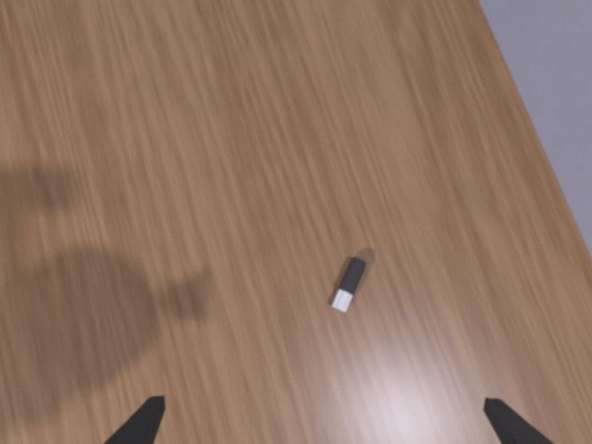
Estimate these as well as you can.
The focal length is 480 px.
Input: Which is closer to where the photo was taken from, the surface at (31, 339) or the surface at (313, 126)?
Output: the surface at (31, 339)
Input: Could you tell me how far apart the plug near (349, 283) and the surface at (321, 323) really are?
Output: 0.041 m
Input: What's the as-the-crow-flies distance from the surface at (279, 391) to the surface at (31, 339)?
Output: 0.205 m
